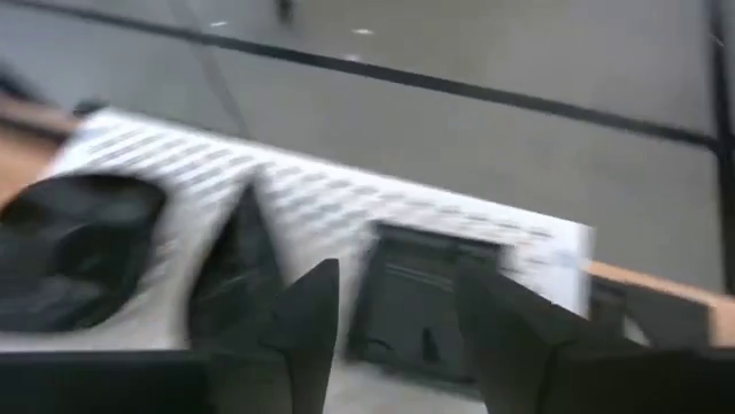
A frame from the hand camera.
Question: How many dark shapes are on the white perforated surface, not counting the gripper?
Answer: Three

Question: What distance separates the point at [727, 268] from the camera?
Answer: 1.13 m

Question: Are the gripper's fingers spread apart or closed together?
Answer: Spread apart

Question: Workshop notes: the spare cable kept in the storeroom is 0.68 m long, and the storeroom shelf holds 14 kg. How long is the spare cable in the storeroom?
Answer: 0.68 m

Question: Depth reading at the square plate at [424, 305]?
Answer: 0.17 m

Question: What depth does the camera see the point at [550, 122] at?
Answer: 1.41 m

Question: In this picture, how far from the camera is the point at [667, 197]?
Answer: 1.24 m

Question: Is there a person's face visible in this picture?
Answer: No

